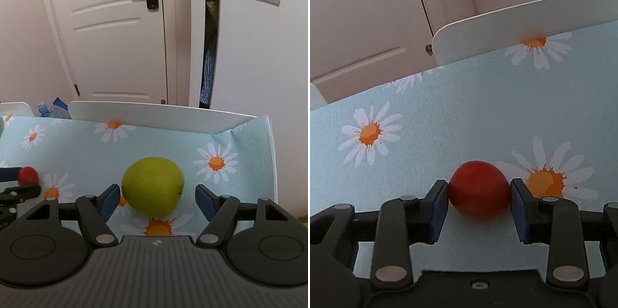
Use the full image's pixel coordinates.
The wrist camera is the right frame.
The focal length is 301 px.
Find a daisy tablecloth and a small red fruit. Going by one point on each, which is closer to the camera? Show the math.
Daisy tablecloth: pixel (468, 106), depth ≈ 22.0 cm
Small red fruit: pixel (479, 189), depth ≈ 14.4 cm
Depths: 14.4 < 22.0
Answer: small red fruit
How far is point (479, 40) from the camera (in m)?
0.242
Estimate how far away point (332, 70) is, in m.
1.208
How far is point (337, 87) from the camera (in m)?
1.283
